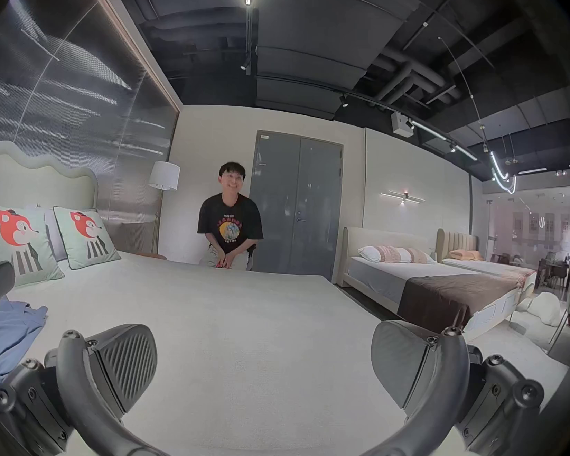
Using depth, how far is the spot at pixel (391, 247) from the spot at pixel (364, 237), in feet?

1.5

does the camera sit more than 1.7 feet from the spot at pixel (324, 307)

yep

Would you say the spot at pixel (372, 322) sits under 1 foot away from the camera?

nope

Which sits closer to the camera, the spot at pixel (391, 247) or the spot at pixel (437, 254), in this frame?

spot at pixel (391, 247)

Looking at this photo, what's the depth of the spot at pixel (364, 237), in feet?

9.6

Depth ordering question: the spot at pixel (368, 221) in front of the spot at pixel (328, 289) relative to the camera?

nope

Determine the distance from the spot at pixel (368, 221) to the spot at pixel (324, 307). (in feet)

8.8

